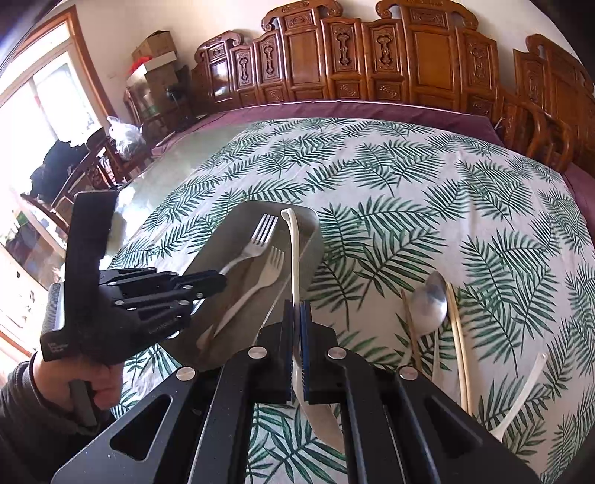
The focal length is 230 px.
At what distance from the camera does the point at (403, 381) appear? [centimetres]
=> about 6.2 cm
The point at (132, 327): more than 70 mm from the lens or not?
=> yep
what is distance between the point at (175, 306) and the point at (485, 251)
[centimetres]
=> about 34.3 cm
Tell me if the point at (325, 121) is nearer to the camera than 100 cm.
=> yep
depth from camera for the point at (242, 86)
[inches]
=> about 49.5 in
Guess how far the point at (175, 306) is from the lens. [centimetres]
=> about 14.8 cm
